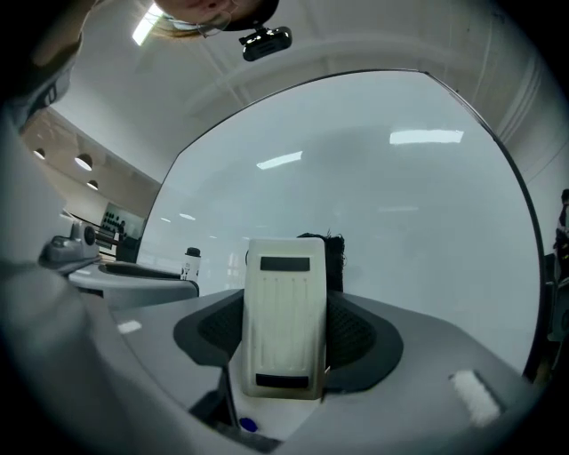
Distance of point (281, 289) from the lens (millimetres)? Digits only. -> 85
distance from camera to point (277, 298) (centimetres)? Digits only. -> 8.3
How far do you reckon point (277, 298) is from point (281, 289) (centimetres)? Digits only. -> 0.6
